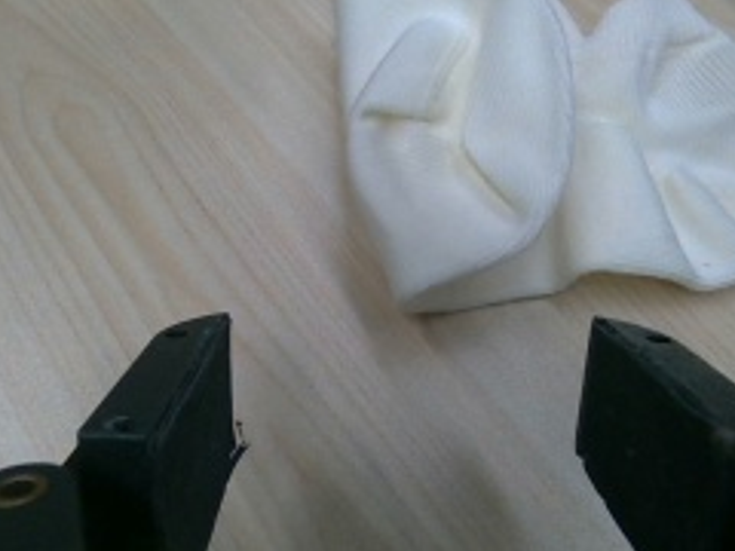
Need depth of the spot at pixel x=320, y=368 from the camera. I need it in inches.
5.3 in
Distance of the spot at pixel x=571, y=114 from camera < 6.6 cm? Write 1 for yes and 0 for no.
0
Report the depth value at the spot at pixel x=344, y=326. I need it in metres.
0.140 m
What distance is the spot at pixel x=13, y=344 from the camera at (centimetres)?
13.3 cm
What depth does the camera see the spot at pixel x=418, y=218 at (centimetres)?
13.0 cm
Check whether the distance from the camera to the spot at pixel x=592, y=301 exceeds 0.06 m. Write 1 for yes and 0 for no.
1
